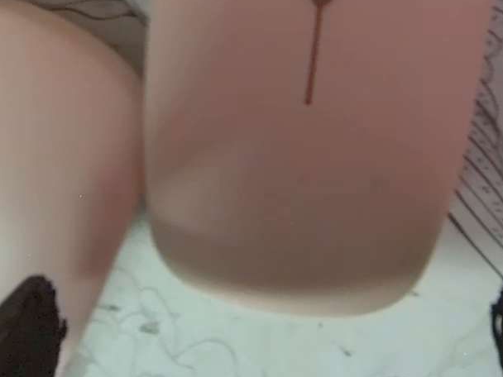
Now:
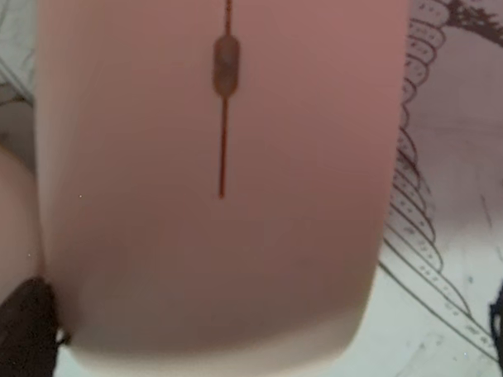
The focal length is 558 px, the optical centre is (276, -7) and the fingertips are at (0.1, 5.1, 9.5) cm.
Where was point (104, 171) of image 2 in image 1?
[204, 71]
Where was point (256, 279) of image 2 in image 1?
[333, 192]
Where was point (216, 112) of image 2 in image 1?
[310, 20]
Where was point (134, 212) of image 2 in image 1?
[226, 113]
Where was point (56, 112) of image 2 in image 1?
[167, 14]
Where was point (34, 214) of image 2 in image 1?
[138, 111]
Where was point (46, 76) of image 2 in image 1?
out of view
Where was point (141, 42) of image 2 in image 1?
out of view
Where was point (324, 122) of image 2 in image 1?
[409, 47]
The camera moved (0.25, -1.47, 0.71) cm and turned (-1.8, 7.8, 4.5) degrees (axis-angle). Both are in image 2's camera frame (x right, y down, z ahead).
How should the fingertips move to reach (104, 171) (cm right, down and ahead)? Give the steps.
Match in image 1: (204, 71)
Lens distortion: small
With the camera's turn undone = (204, 71) rotated by (1.8, -7.8, -4.5) degrees = (131, 64)
Shift in y = 64 - 171 = -107 px
Pixels from centre = 64 - (-7) = 71 px
Depth = (focal length × move down - pixels from centre × move ahead) / shift = (558 × (-1.47) - 71 × 0.71) / (-107) = (-820.26 - 50.41) / (-107) = -870.67 / (-107) = 8.1 cm
Right of the camera ≈ -2.5 cm
Down from the camera ≈ 2.4 cm
From the fingertips = (right, down, depth) - fingertips = (-2.5, 2.4, 8.1) - (0.1, 5.1, 9.5) = (-2.6, -2.7, -1.4) cm
Between the fingers? no
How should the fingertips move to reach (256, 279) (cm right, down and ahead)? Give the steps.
Match in image 1: (333, 192)
Lens distortion: small
With the camera's turn undone = (333, 192) rotated by (1.8, -7.8, -4.5) degrees = (271, 169)
Shift in y = 169 - 279 = -110 px
Pixels from centre = 169 - (-7) = 176 px
Depth = (focal length × move down - pixels from centre × move ahead) / shift = (558 × (-1.47) - 176 × 0.71) / (-110) = (-820.26 - 124.96) / (-110) = -945.22 / (-110) = 8.6 cm
Right of the camera ≈ -0.3 cm
Down from the camera ≈ 4.1 cm
From the fingertips = (right, down, depth) - fingertips = (-0.3, 4.1, 8.6) - (0.1, 5.1, 9.5) = (-0.4, -1.0, -0.9) cm
Between the fingers? maybe
